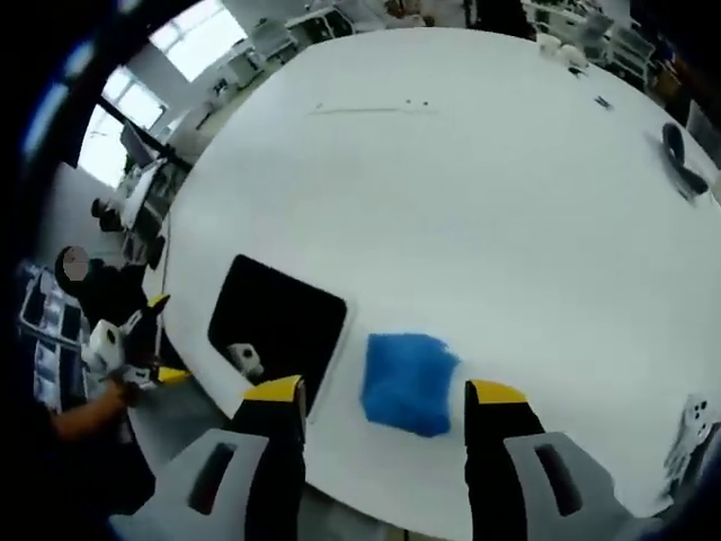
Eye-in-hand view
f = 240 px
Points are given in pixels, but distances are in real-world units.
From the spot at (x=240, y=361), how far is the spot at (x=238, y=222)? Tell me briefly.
roughly 0.241 metres
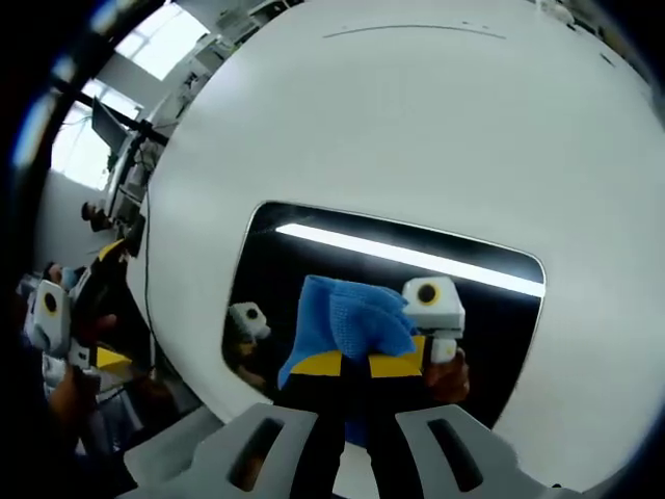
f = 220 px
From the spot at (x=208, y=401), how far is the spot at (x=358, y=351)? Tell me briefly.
roughly 0.228 metres
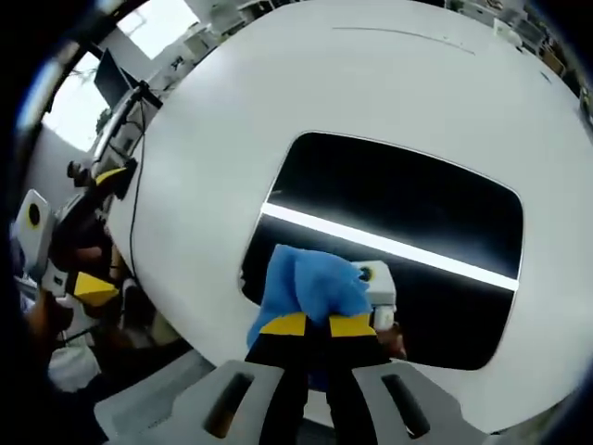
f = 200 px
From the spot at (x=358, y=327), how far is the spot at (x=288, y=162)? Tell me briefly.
roughly 0.143 metres
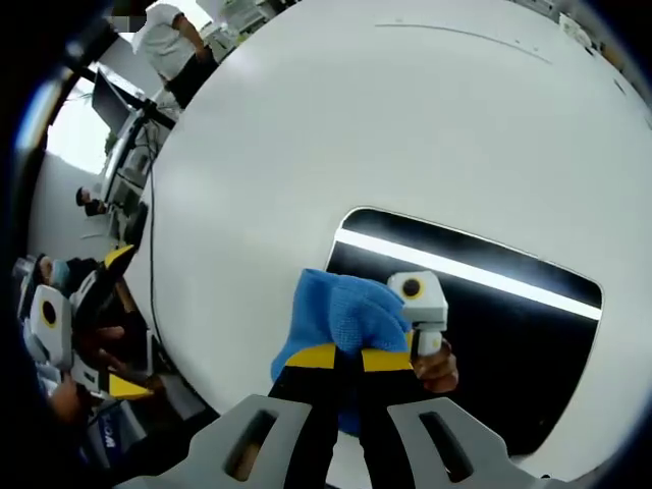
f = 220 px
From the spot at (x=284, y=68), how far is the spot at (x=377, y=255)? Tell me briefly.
roughly 0.314 metres
